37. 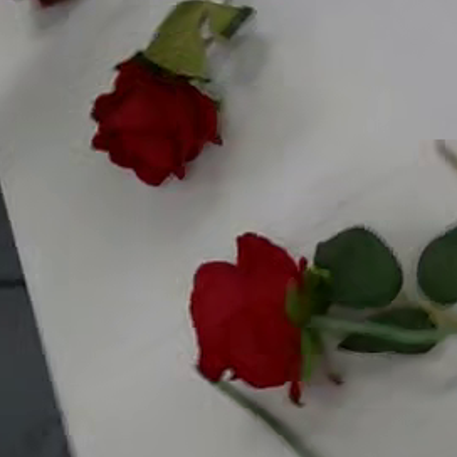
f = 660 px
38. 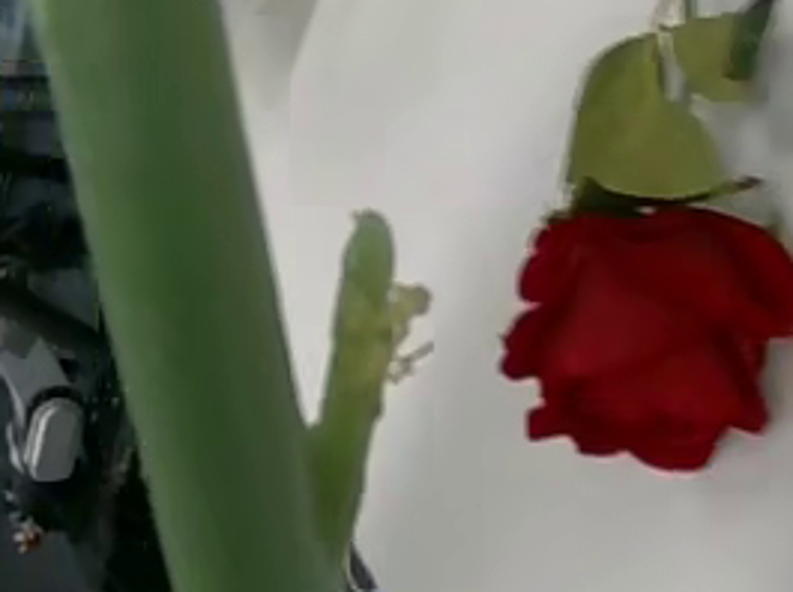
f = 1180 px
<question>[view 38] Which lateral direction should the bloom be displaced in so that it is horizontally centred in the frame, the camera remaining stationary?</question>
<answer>left</answer>
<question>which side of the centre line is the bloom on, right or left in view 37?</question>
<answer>left</answer>
